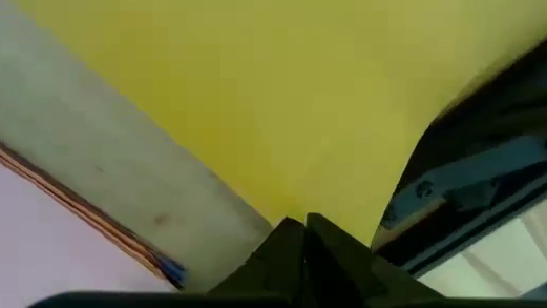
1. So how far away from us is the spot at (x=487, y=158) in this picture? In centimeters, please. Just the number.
15.9
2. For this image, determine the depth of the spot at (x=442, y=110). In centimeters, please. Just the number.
17.3
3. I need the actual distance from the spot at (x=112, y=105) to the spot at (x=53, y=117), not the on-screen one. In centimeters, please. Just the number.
2.7
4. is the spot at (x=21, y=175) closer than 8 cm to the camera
No.
